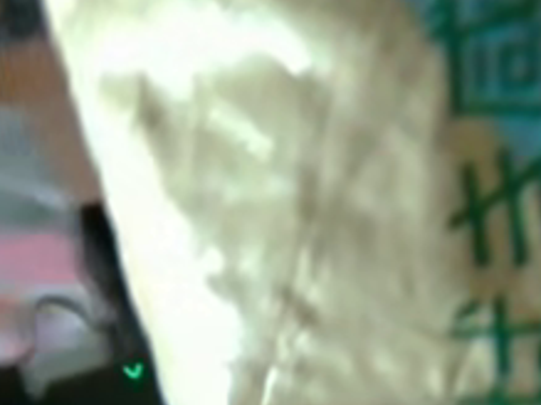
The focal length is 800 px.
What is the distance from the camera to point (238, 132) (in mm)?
68

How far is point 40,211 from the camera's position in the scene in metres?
1.154

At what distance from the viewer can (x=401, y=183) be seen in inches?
2.47

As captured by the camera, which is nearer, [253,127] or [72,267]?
[253,127]

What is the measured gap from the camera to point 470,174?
0.061 meters

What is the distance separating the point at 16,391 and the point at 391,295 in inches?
20.73

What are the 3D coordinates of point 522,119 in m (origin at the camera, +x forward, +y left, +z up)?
(0.060, -0.019, 0.006)

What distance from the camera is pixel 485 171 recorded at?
61mm

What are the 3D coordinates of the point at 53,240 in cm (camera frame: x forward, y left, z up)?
(118.3, 28.1, -4.8)

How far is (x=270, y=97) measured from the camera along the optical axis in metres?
0.066

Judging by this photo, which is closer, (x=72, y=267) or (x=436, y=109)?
(x=436, y=109)

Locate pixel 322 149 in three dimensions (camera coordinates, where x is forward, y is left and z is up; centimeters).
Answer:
(6.5, -0.4, 0.4)

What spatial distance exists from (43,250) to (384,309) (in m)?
1.163

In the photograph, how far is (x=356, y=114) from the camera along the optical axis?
0.063 meters

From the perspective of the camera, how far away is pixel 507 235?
61 mm

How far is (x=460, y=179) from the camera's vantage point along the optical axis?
0.061m

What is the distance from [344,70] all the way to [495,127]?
13 mm
